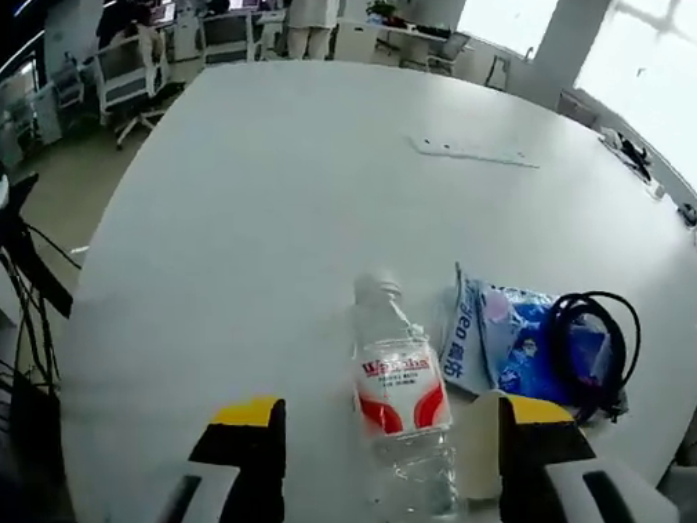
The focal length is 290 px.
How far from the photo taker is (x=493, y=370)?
183 millimetres

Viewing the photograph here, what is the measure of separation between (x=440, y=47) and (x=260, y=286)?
350.1 cm

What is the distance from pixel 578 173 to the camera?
0.526 meters

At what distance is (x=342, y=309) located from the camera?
0.231m

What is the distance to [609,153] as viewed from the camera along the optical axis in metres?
0.837

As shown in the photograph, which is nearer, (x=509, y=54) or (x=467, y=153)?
(x=467, y=153)

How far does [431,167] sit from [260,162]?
23.3cm

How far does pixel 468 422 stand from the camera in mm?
166

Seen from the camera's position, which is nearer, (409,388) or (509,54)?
(409,388)

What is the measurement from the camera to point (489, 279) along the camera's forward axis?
0.879ft

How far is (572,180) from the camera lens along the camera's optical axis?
0.486 metres

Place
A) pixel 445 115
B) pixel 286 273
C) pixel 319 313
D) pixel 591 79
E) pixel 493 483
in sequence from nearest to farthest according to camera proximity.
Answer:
1. pixel 493 483
2. pixel 319 313
3. pixel 286 273
4. pixel 445 115
5. pixel 591 79

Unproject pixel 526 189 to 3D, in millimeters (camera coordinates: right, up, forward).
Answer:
(287, 122, 402)

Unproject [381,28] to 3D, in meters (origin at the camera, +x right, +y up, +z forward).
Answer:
(0.234, 2.493, 2.360)

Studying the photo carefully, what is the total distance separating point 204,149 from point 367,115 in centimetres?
28.5

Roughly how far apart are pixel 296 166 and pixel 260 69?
53.0cm

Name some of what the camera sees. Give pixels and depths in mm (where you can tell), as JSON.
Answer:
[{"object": "blue packet", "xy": [522, 345], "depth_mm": 199}, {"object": "clear plastic water bottle", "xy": [399, 407]}, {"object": "black cable", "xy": [591, 345]}, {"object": "white counter", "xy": [287, 207], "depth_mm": 299}]

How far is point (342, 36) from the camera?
2295 mm
